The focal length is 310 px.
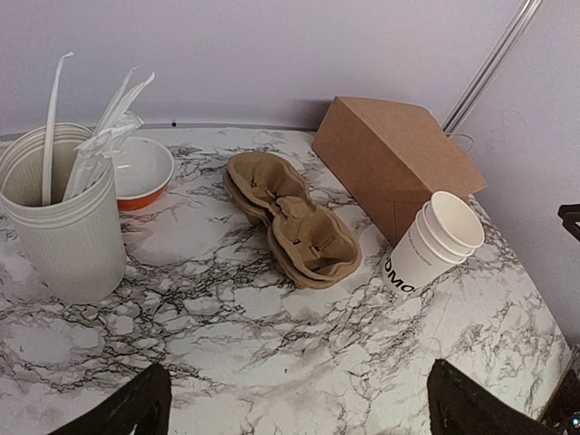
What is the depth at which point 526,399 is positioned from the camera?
1.189 ft

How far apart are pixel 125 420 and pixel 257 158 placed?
1.281 ft

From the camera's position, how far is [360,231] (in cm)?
48.1

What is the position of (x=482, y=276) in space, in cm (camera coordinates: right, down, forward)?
(37.0, 10.5, 52.3)

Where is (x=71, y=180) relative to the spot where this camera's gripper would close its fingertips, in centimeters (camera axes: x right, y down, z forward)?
(-14.5, -8.1, 6.6)

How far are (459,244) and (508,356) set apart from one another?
29.9cm

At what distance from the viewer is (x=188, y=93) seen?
1.606ft

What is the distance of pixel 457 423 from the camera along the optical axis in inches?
2.86

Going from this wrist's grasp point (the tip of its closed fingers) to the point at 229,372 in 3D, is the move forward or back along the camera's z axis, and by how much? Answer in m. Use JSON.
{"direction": "forward", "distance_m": 0.190}

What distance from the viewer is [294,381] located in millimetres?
298

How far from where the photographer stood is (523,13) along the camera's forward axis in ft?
1.724

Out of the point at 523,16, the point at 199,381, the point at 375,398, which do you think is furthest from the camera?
the point at 523,16

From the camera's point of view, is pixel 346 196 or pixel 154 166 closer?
pixel 154 166

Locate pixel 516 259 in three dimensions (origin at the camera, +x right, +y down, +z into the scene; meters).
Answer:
(0.544, 0.089, 0.617)

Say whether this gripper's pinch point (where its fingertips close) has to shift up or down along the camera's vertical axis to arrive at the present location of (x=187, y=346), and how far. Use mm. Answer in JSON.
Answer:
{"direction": "down", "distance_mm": 73}

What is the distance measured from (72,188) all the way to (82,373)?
18.9cm

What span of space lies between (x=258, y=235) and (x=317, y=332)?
150mm

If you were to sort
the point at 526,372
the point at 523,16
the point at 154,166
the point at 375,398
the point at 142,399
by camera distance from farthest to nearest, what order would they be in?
the point at 523,16 → the point at 526,372 → the point at 154,166 → the point at 375,398 → the point at 142,399

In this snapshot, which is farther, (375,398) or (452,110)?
(452,110)

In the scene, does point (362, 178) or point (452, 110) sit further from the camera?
point (452, 110)

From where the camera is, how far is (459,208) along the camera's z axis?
1.215 feet

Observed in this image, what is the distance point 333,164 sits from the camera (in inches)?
21.56

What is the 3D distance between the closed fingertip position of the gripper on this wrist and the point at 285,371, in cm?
23.5

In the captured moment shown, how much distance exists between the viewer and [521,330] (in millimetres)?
464

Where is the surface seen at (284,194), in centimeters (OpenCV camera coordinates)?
(-1.6, -4.1, 43.0)

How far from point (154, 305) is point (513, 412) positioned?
32.4 cm

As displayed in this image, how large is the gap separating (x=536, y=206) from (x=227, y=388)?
807 mm
